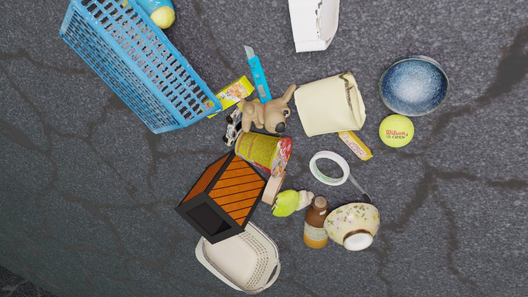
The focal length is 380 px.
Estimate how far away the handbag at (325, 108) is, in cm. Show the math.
Edge pixels: (298, 115), (362, 97)
True size ≈ 13.3 cm
Size in the image = √((362 − 298)² + (115 − 97)²) = 66 px
Distance = focal length × true size ÷ size in the image = 380 × 13.3 ÷ 66 = 76.6 cm
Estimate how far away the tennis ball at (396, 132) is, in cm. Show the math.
Edge pixels: (378, 130), (414, 130)
True size ≈ 7.0 cm
Size in the image = 414 − 378 = 36 px
Distance = focal length × true size ÷ size in the image = 380 × 7.0 ÷ 36 = 73.9 cm
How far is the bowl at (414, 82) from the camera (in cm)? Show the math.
Edge pixels: (379, 85), (449, 85)
True size ≈ 12.6 cm
Size in the image = 449 − 379 = 70 px
Distance = focal length × true size ÷ size in the image = 380 × 12.6 ÷ 70 = 68.4 cm
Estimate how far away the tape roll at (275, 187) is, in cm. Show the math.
Edge pixels: (284, 170), (269, 204)
True size ≈ 9.5 cm
Size in the image = √((284 − 269)² + (204 − 170)²) = 37 px
Distance = focal length × true size ÷ size in the image = 380 × 9.5 ÷ 37 = 97.6 cm
